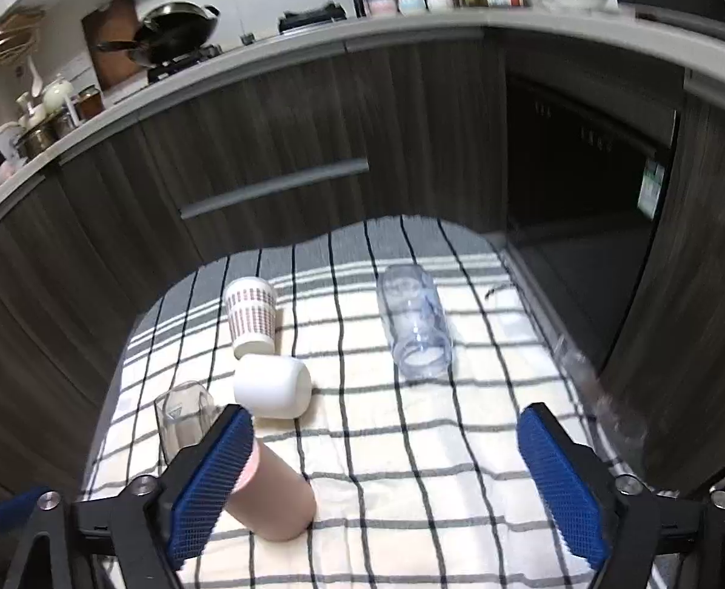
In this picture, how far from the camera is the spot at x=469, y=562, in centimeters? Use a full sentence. The picture puts the spot at x=469, y=562 at a depth of 23.6 cm.
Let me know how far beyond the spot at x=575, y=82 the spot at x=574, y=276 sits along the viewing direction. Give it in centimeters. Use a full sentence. The spot at x=574, y=276 is more remote from the camera than the spot at x=575, y=82 by 22.8 cm.
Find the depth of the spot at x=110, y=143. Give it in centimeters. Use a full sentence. In camera coordinates, the spot at x=110, y=143 has a depth of 84.7 cm.
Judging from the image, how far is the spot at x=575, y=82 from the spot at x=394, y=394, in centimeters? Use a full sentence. The spot at x=575, y=82 and the spot at x=394, y=394 are 63.4 cm apart.
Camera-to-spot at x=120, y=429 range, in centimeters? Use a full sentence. Relative to the camera, the spot at x=120, y=429 sits at a depth of 40.1 cm.
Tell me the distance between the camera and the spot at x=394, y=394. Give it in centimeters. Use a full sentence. Looking through the camera, the spot at x=394, y=394 is about 38.2 cm away.
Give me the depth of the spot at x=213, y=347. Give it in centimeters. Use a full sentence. The spot at x=213, y=347 is at a depth of 48.8 cm.
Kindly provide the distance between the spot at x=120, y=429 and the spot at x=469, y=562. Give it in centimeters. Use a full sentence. The actual distance between the spot at x=120, y=429 and the spot at x=469, y=562 is close to 44.6 cm.
